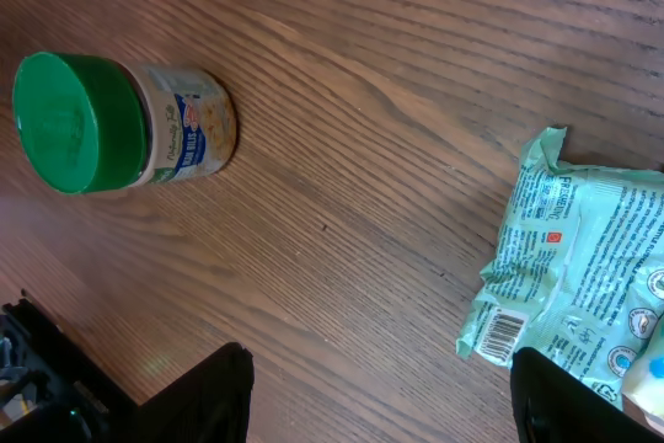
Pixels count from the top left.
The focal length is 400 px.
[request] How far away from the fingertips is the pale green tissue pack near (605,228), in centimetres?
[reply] 9.9cm
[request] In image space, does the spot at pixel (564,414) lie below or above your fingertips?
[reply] below
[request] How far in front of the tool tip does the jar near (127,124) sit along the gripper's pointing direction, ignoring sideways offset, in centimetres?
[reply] 11.3cm
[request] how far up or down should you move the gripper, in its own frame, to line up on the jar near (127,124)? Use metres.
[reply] 0.035m up
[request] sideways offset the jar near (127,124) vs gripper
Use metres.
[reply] 0.123m left
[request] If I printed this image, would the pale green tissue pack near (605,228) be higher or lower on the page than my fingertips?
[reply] higher
